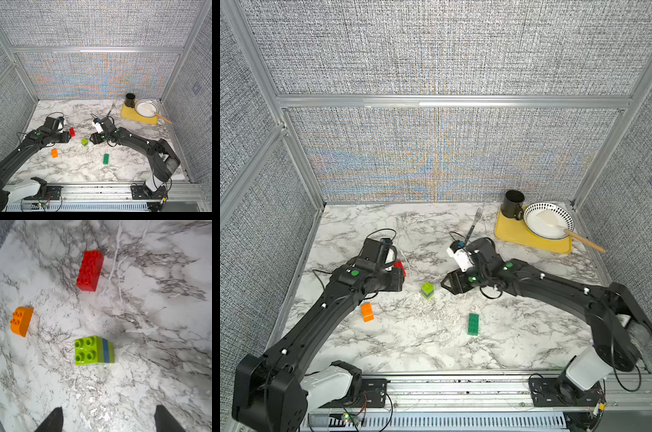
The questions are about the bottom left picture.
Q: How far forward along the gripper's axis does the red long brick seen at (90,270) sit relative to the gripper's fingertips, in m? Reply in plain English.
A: Looking down the gripper's axis, the fingertips are behind the red long brick seen at (90,270) by 0.198 m.
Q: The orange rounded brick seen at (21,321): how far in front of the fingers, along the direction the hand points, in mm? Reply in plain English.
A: To be level with the orange rounded brick seen at (21,321), the gripper must still advance 215 mm.
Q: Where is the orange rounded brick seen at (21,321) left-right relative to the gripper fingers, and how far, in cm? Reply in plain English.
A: The lateral move that lines the hand up with the orange rounded brick seen at (21,321) is 18.8 cm left.
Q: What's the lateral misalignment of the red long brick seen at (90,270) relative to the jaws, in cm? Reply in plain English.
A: The side offset from the fingertips to the red long brick seen at (90,270) works out to 3.3 cm left.
